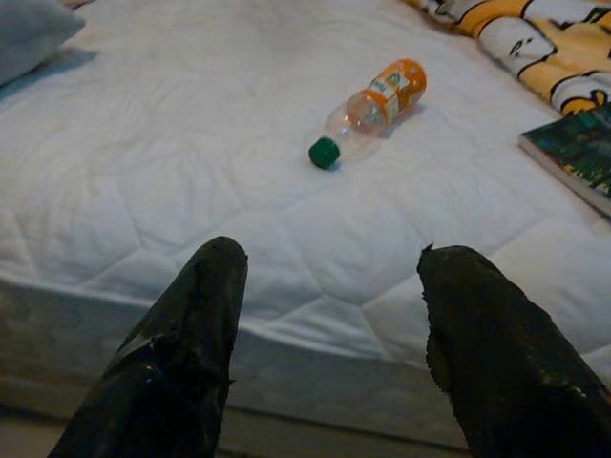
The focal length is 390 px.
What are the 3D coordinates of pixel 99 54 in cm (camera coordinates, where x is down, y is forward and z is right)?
(-29.5, 65.9, -35.1)

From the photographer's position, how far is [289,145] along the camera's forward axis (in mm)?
443

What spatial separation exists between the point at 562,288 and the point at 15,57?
72.4 centimetres

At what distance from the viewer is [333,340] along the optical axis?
0.36 metres

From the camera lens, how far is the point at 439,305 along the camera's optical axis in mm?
88

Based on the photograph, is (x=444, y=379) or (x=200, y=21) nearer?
(x=444, y=379)

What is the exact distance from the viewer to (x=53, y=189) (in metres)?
0.42

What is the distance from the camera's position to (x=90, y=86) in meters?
0.57

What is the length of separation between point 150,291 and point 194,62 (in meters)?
0.41

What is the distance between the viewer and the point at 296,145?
0.44 metres

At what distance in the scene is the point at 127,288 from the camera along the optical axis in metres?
0.38

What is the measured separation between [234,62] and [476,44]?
39.3 centimetres

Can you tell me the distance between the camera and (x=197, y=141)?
457mm

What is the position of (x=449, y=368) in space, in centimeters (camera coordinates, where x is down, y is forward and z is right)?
(3.0, 8.0, 3.0)

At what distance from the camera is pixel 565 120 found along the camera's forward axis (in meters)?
0.41

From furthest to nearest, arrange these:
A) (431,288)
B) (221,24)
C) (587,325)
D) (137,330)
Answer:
(221,24), (587,325), (431,288), (137,330)

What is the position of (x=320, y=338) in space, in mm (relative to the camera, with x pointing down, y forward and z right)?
(104, 360, 14)

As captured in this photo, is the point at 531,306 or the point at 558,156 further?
the point at 558,156

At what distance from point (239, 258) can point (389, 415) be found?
16.53 inches

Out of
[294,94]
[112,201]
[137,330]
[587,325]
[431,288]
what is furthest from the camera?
[294,94]

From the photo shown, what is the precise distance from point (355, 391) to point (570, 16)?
1.861 ft

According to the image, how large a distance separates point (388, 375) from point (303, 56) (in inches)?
19.37
